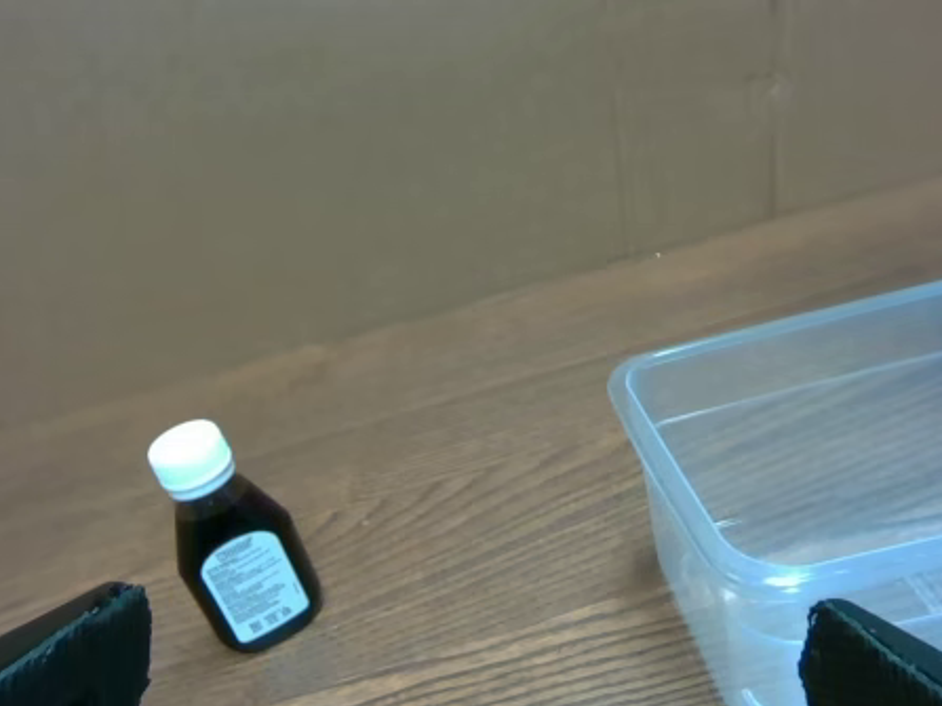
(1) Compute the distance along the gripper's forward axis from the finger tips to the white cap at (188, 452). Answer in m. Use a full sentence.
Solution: Measured along the approach axis, the fingertips are short of the white cap at (188, 452) by 0.164 meters.
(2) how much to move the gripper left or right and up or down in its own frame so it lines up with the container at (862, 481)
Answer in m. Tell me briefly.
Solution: Go 0.187 meters right and 0.116 meters down.
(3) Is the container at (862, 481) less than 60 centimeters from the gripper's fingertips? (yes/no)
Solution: Yes
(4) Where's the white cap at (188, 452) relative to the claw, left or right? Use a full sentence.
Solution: To center on the white cap at (188, 452), the arm must translate left.
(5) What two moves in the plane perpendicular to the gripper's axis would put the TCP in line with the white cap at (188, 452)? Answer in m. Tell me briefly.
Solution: It's 0.116 meters left and 0.075 meters down.
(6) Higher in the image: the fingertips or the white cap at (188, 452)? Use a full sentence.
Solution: In the image, the white cap at (188, 452) appears higher than the fingertips.
